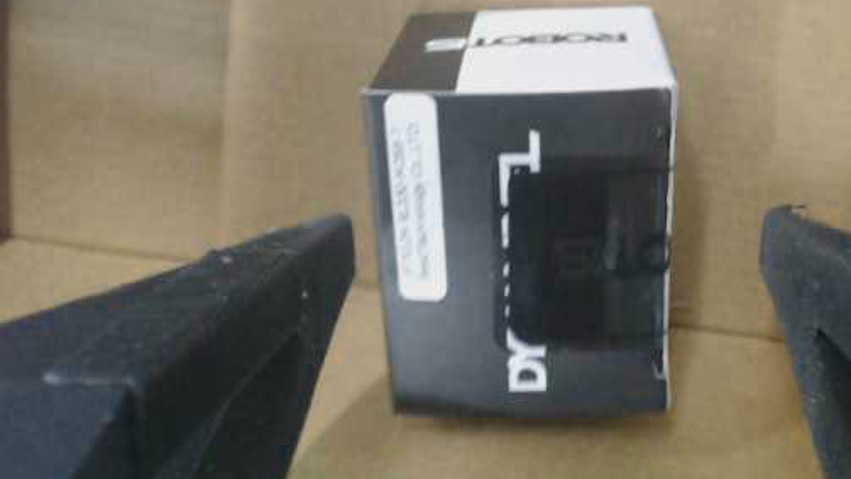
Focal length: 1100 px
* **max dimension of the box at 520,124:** 7.4 cm
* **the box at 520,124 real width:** 4.6 cm
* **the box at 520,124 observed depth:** 16.4 cm
